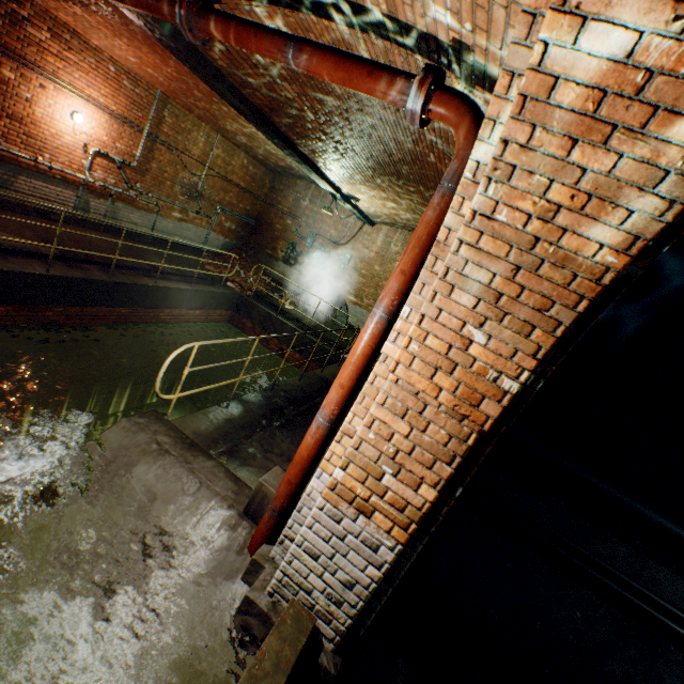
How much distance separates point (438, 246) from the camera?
214 centimetres

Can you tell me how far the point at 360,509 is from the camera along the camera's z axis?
2.40 metres

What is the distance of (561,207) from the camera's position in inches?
56.4

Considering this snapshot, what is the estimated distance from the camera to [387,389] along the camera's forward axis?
227 centimetres

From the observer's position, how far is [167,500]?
132 inches

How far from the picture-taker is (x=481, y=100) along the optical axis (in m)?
2.78

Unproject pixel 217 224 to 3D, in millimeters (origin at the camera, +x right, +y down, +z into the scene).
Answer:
(-4707, -4424, 12930)

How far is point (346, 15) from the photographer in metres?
2.93

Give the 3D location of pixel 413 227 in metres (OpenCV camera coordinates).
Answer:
(2.36, -3.81, 11.35)

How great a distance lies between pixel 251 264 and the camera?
14.3 meters

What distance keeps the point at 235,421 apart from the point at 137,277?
19.6 ft

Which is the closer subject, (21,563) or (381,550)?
(381,550)

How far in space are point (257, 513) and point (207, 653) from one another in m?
1.06

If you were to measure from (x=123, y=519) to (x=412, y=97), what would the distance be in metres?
4.20

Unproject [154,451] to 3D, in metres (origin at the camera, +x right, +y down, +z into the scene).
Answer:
(-2.01, 1.17, 3.67)

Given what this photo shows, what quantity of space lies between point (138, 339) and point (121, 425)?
265 inches

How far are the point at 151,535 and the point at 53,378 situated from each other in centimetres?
714

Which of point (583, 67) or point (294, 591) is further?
point (294, 591)

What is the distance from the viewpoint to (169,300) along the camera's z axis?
32.0 feet

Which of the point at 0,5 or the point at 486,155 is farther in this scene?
the point at 0,5

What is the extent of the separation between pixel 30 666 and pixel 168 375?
33.1 ft

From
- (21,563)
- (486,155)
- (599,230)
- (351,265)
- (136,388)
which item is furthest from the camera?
(351,265)

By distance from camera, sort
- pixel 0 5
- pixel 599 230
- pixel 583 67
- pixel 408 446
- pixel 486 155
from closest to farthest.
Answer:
1. pixel 583 67
2. pixel 599 230
3. pixel 486 155
4. pixel 408 446
5. pixel 0 5
